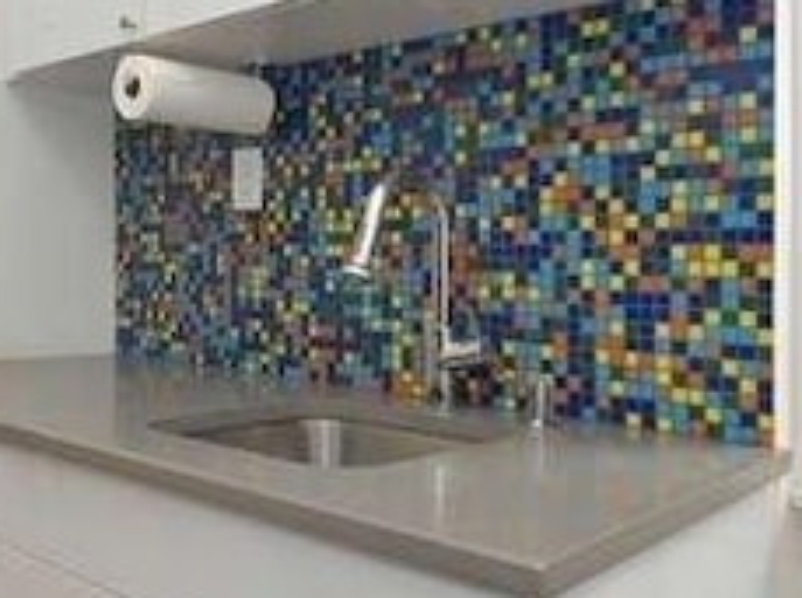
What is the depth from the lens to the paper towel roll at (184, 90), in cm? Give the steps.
Edges: (110, 85), (277, 105)
True span across the line of sight ≈ 29.0 cm
Span in the image = √((277 − 110)² + (105 − 85)²) = 168 px
Focal length ≈ 940 px
Depth = focal length × true span / span in the image = 940 × 29.0 / 168 = 162.3 cm
